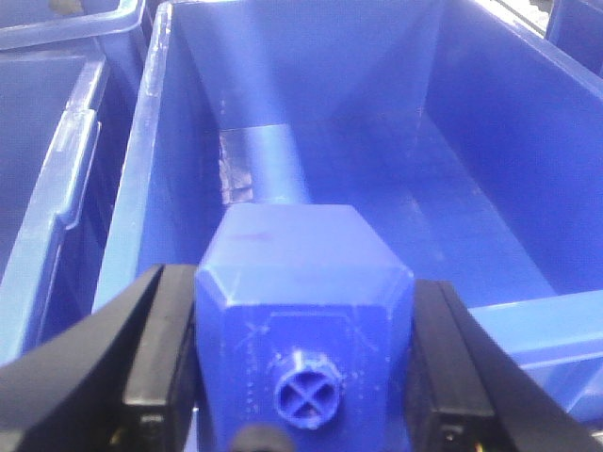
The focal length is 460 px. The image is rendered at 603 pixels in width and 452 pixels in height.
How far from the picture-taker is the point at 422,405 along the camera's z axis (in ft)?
0.253

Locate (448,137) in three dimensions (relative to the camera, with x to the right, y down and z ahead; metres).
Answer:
(0.192, -0.083, 0.570)

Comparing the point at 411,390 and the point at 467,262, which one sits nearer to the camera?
the point at 411,390

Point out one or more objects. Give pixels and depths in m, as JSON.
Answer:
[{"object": "deep blue plastic bin", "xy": [330, 76], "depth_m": 0.591}]

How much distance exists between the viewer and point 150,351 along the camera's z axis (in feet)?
0.281

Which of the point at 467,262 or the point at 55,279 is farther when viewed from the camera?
the point at 467,262

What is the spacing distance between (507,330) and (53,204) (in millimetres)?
244

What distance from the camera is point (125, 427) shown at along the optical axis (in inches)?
2.97

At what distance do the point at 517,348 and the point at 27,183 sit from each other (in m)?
0.475

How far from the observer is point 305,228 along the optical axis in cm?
11.8

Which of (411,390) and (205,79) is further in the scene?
(205,79)

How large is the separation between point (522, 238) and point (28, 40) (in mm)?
487

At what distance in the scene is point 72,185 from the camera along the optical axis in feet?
0.934

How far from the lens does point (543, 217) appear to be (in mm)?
410

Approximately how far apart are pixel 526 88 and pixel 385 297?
40.5 cm

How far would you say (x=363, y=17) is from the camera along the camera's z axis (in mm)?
551

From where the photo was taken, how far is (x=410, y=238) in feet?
1.501

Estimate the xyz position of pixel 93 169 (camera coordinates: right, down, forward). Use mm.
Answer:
(-138, -25, 328)
